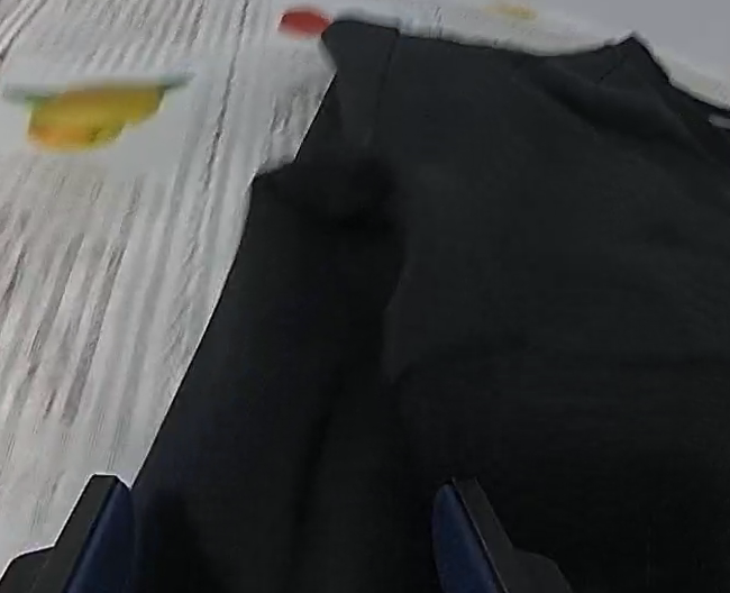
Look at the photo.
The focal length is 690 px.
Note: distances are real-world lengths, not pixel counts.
Between the spot at pixel (244, 99) and the spot at pixel (76, 78), the distance is 8.0 centimetres.
The estimated depth of the spot at pixel (113, 283) from the camera is 21.8 centimetres.
In camera coordinates, the spot at pixel (66, 312) has a depth of 20.4 centimetres.
The photo places the spot at pixel (248, 129) at a depth of 29.2 centimetres.
In terms of distance to the camera, between the spot at pixel (562, 38) and the spot at pixel (76, 78) the larger belongs to the spot at pixel (562, 38).
Measured from the camera, the spot at pixel (244, 99) is 30.8 centimetres away.
Measured point to point, the spot at pixel (562, 38) and the spot at pixel (248, 129) are 28.2 centimetres apart.
Looking through the camera, the spot at pixel (712, 28) is about 49.4 centimetres away.
